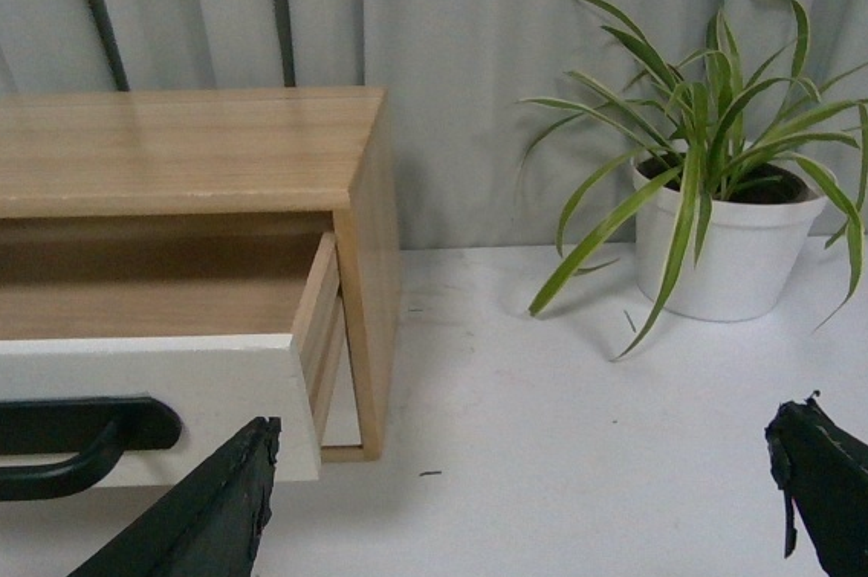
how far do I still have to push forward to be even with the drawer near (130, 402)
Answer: Roughly 0.11 m.
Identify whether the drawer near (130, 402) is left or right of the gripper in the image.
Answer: Looks like left.
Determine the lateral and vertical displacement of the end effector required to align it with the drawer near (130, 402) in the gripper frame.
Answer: Shift 0.13 m to the left and 0.09 m down.
